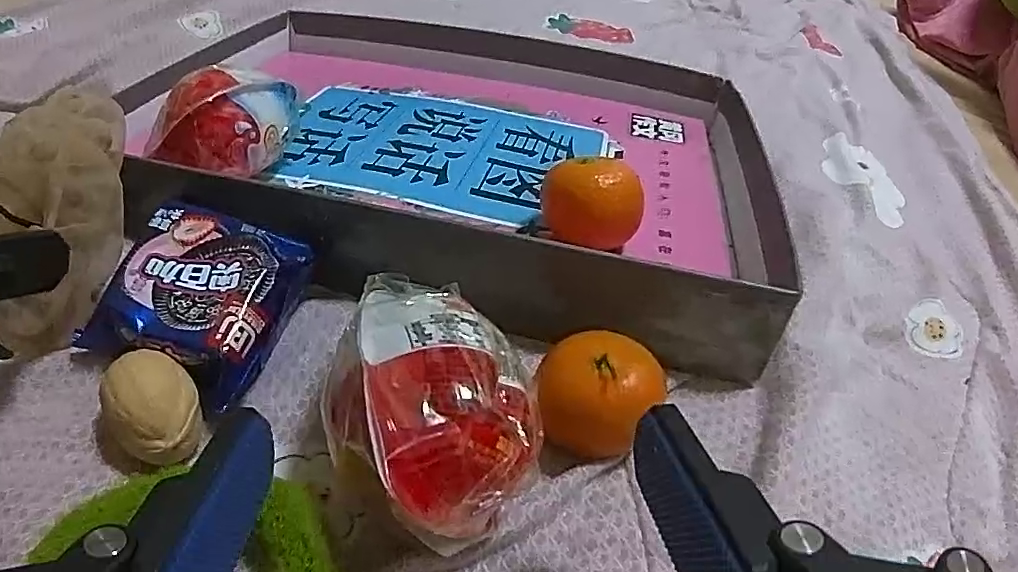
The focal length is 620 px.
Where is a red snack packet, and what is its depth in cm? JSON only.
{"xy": [440, 415], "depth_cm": 12.0}
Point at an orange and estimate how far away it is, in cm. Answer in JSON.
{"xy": [595, 202], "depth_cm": 21.4}
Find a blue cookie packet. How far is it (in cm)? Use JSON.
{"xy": [205, 295], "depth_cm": 17.4}
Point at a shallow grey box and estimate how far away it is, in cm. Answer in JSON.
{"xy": [755, 295], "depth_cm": 17.1}
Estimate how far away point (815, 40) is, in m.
0.55
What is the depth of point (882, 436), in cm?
16.8
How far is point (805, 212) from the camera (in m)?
0.28
